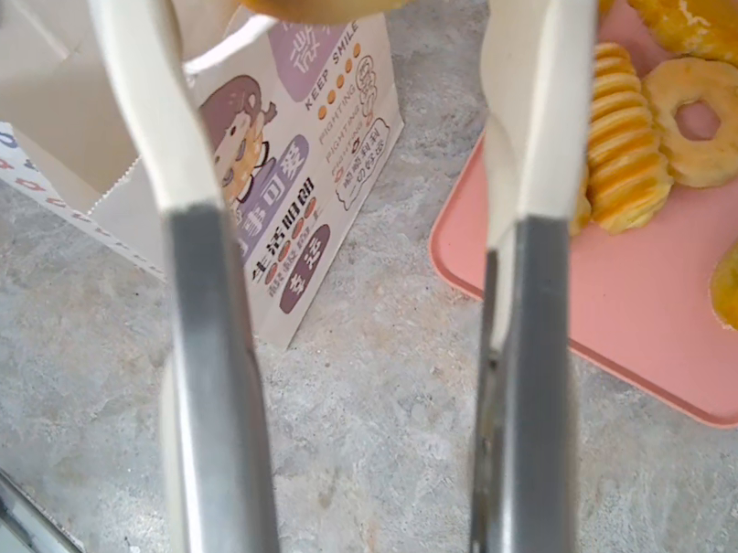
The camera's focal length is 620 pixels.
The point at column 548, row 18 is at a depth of 7.5 cm.
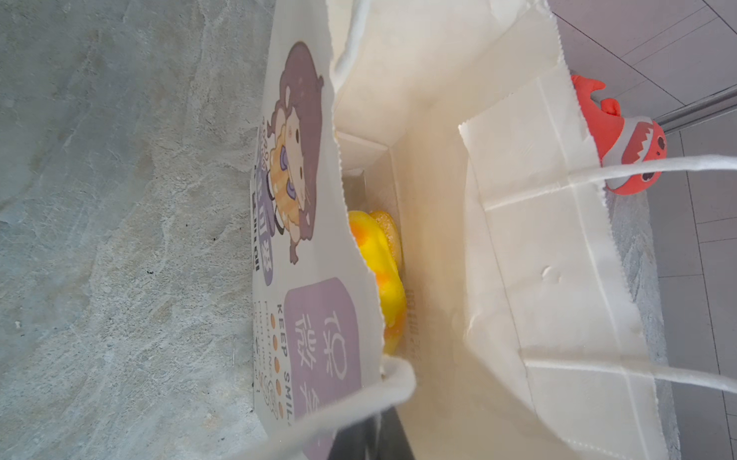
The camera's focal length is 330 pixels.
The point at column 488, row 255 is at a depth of 22.5 cm.
